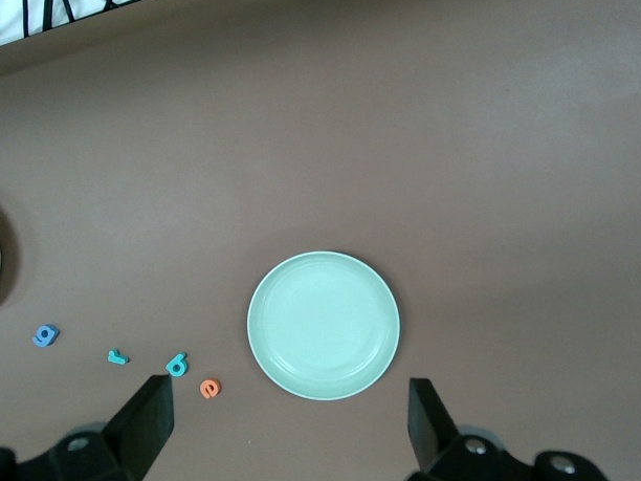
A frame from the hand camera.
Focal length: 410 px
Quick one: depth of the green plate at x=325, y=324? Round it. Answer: 21 inches
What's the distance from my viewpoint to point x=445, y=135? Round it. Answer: 20 inches
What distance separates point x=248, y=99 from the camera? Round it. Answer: 21 inches
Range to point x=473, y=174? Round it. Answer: 21 inches
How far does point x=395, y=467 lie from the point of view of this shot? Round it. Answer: 22 inches
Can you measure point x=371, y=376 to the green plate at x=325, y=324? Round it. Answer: 4 inches
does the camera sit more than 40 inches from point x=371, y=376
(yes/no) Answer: No
